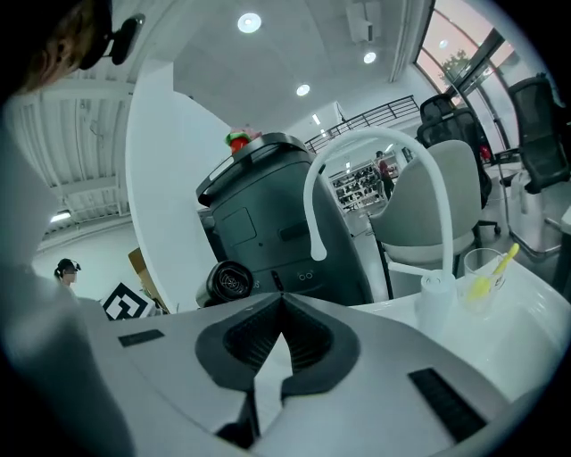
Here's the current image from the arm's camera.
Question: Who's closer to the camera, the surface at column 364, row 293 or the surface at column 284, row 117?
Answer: surface at column 364, row 293

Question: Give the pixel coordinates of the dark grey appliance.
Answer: column 268, row 219

